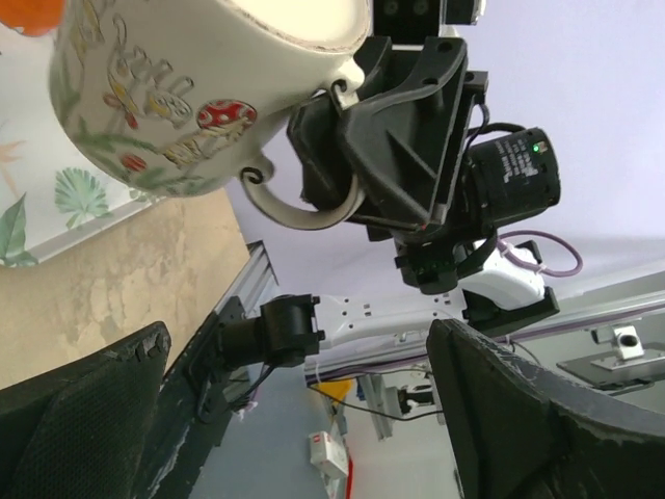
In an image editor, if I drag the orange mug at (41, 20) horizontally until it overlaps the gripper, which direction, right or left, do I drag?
right
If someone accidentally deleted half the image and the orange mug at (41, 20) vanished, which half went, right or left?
left
